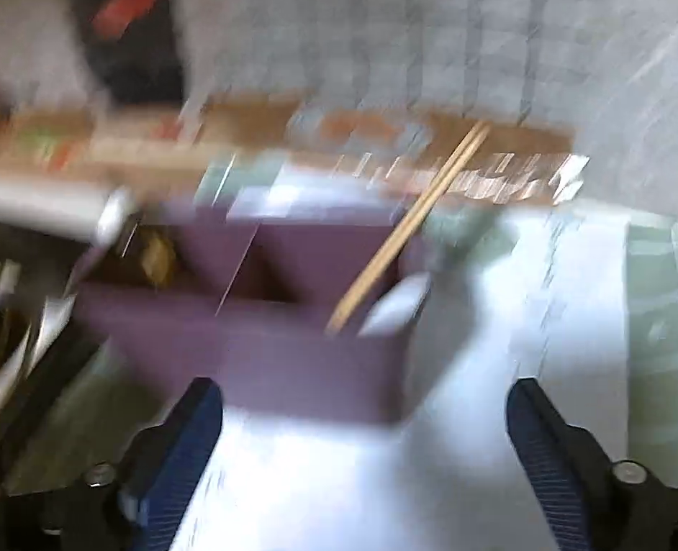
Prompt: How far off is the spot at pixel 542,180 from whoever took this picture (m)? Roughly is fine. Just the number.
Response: 0.30

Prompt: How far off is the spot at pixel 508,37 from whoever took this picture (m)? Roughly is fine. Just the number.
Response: 0.25

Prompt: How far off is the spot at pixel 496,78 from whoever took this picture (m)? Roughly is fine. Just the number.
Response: 0.27

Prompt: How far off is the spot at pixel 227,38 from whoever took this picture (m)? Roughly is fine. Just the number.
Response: 0.32

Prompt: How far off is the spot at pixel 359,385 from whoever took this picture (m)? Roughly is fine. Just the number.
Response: 0.22

